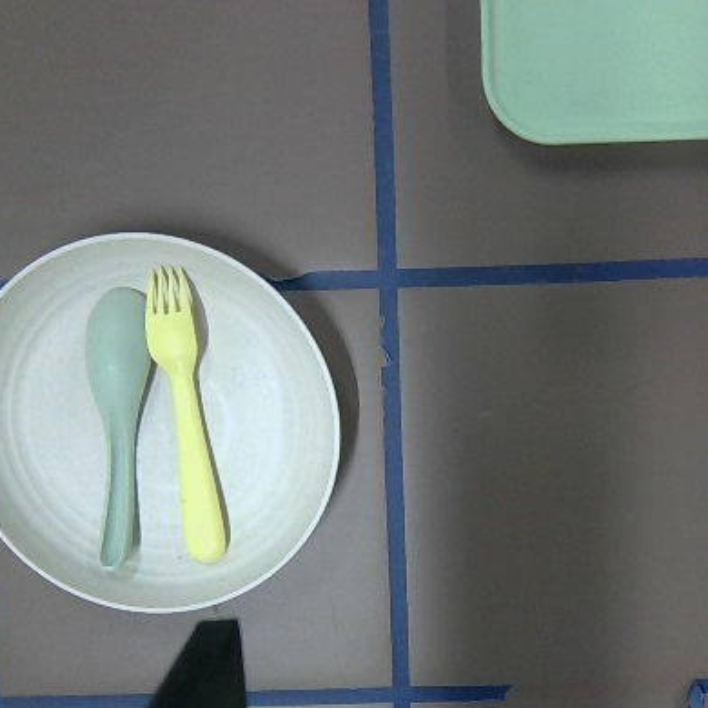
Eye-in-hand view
> By how much, and which way, is the plate at pixel (275,420) off to the side of the gripper (m)? A rough figure will do.
Close to 0.11 m to the left.
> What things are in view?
A round plate, a spoon, a fork, part of a green tray, blue tape and a dark object at the bottom edge.
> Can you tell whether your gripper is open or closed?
No, not clearly from this view.
> Compute the distance along the gripper's forward axis from the finger tips to the plate at pixel (275,420). (Unit: m) A rough figure will do.
0.30 m along the approach axis.
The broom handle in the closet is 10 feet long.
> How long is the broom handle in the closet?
10 feet
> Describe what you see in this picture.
A pale round plate holding a green spoon and a yellow fork sits on a grey-brown surface marked with blue tape, with part of a green tray at the top right.
